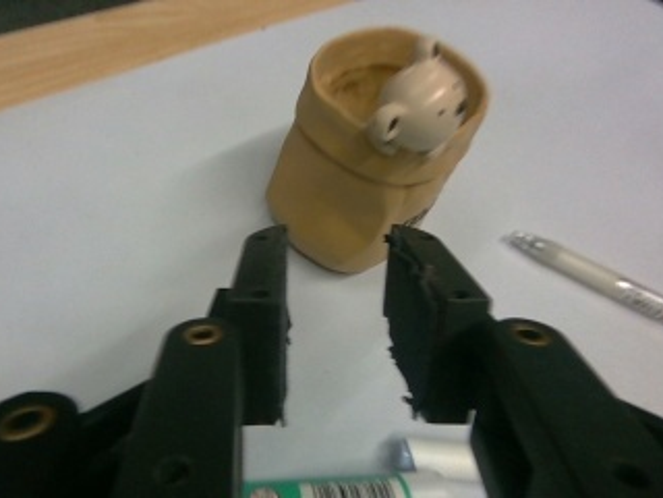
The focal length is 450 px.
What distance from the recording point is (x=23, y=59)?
0.906 feet

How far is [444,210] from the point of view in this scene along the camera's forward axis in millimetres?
250

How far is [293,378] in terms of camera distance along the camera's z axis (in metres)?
0.178

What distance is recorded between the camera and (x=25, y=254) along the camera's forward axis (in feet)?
0.595

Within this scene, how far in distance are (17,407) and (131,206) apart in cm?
16.3

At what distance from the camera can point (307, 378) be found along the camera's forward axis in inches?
7.08

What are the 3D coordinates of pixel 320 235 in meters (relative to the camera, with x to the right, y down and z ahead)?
(-0.005, -0.006, 0.193)

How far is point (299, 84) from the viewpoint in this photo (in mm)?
287

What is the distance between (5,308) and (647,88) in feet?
1.506

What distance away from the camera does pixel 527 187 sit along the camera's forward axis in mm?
276

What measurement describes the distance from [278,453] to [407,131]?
0.119m

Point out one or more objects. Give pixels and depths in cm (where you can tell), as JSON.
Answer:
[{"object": "tan pouch", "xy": [373, 171], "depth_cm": 16.1}, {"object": "green-capped tube", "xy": [344, 488]}]

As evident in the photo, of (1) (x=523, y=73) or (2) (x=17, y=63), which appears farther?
(1) (x=523, y=73)

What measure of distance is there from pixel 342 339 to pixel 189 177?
11.2cm

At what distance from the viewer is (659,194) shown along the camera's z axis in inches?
11.80

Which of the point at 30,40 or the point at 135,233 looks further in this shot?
the point at 30,40

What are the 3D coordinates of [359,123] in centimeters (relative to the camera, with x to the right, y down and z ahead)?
(0.9, -4.2, 15.2)

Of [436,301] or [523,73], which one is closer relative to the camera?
[436,301]
